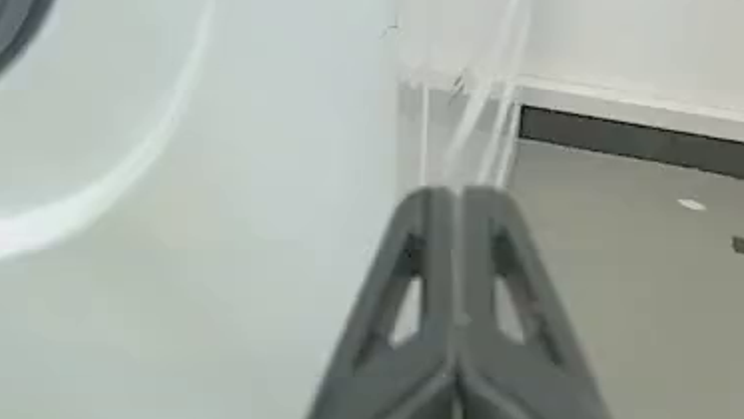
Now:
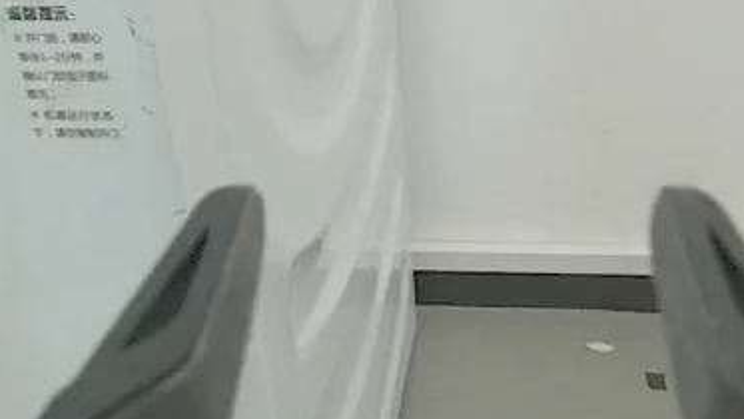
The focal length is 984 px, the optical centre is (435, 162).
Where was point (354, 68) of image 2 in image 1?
out of view
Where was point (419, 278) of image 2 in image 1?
[526, 112]
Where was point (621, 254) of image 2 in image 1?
[727, 118]
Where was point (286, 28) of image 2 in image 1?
out of view
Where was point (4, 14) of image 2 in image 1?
out of view
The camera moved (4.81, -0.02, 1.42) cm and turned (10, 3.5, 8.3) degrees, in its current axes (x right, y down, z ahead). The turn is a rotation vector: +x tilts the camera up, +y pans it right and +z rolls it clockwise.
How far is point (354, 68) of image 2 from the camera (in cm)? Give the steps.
Same point in image 1: out of view, so can't triangulate
Depth by eye ≈ 63.1 cm
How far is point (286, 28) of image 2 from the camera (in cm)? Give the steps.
Same point in image 1: out of view, so can't triangulate
Depth by eye ≈ 46.3 cm
